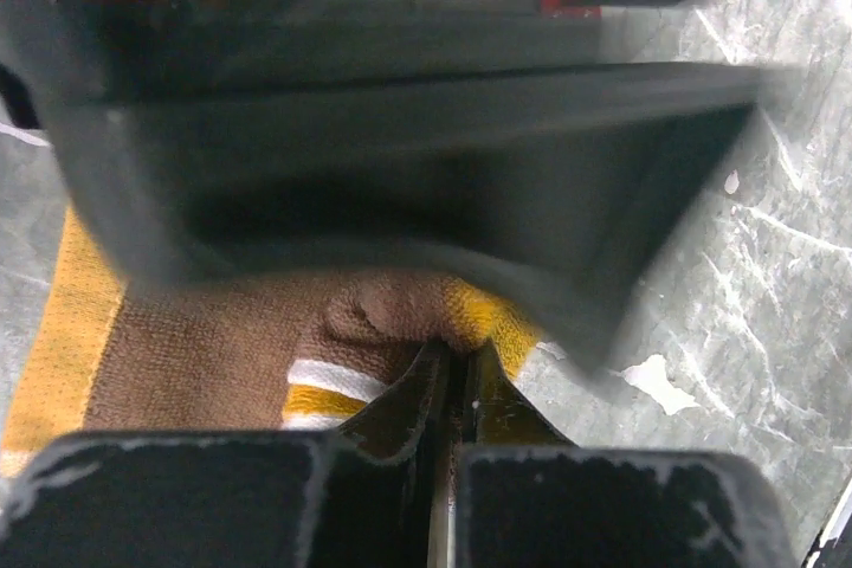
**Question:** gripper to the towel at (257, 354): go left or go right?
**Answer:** Left.

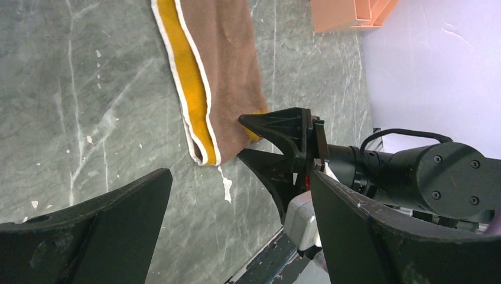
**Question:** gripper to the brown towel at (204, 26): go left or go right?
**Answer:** Left.

